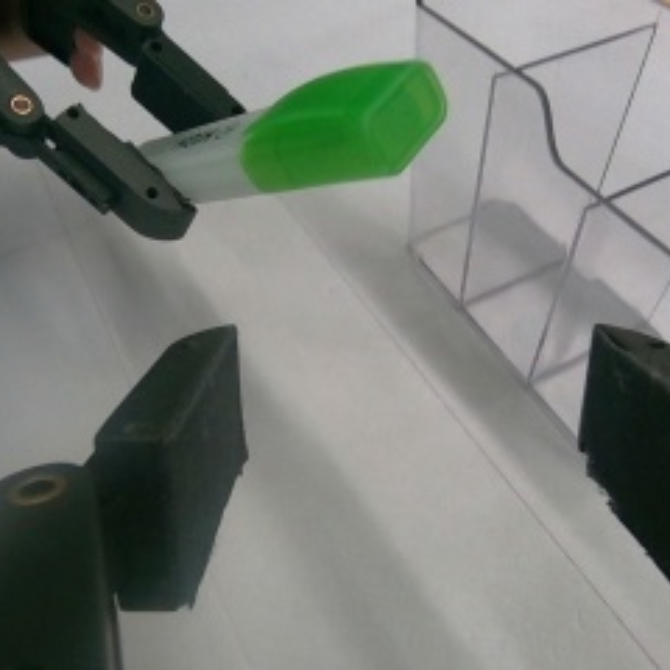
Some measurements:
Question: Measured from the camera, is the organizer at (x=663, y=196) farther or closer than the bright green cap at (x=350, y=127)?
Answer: farther

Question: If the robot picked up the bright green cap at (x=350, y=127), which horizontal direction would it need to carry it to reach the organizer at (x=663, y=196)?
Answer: right

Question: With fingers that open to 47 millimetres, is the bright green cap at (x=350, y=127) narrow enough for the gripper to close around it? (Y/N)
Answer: Y

